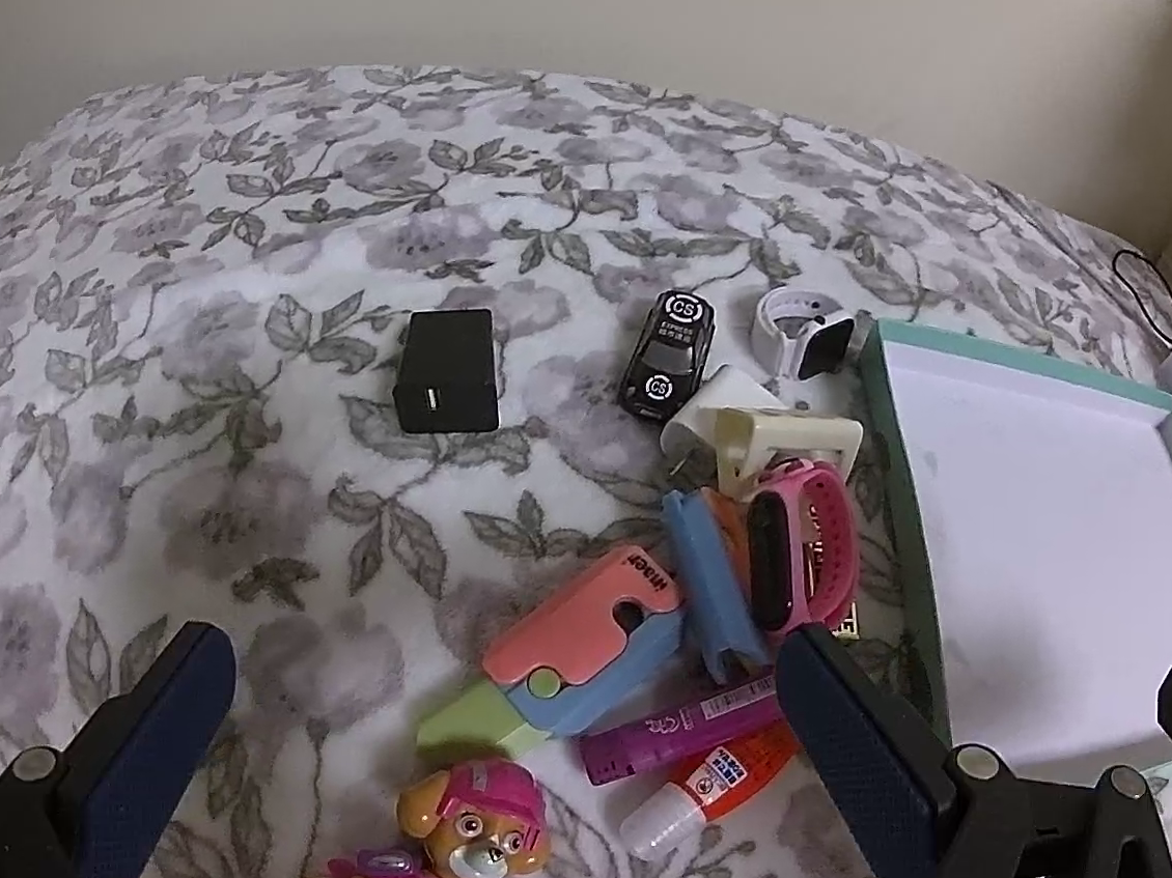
Exceeds 7cm in width: the black charger cube?
A) No
B) Yes
=> A) No
Can you measure the toy dog @ 479,815 to the flowered bedspread @ 110,413?
A) 37cm
B) 26cm
=> B) 26cm
i need the depth for the black toy car
A) 106cm
B) 54cm
C) 27cm
=> C) 27cm
At what distance from the camera does the flowered bedspread appear?
A) 14cm
B) 29cm
C) 7cm
D) 3cm
=> B) 29cm
